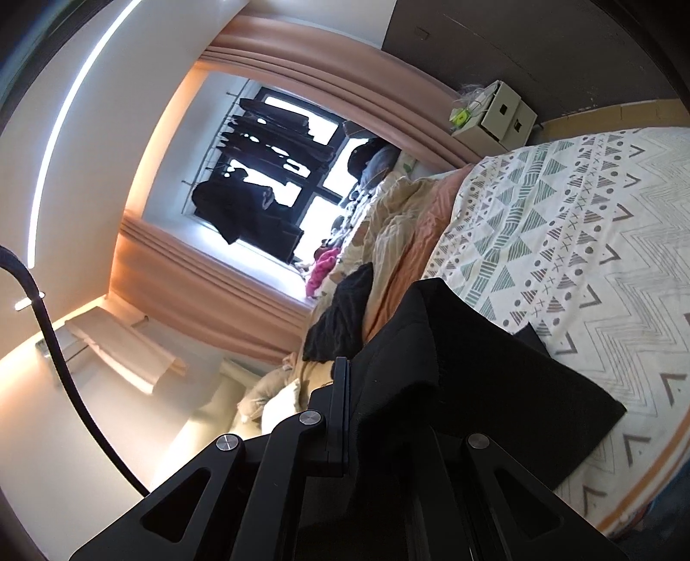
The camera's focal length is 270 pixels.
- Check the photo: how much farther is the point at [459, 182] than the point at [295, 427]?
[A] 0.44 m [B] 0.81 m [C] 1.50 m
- B
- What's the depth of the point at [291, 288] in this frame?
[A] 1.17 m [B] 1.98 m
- B
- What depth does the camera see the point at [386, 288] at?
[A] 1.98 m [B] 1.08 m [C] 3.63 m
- B
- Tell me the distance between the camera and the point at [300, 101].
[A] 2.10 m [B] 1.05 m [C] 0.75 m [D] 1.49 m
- A
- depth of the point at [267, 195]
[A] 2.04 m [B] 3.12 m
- A
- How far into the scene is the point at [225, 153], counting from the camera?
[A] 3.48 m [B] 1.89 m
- B
